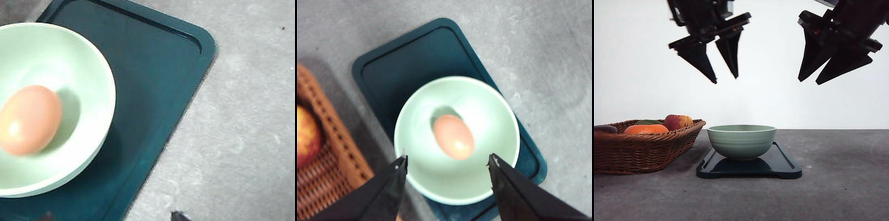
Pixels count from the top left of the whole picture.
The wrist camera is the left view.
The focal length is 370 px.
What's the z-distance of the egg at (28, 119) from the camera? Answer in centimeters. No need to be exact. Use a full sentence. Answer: The egg at (28, 119) appears at a camera distance of 26 cm.
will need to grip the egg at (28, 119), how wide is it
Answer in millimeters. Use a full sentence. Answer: The egg at (28, 119) measures 45 mm across.
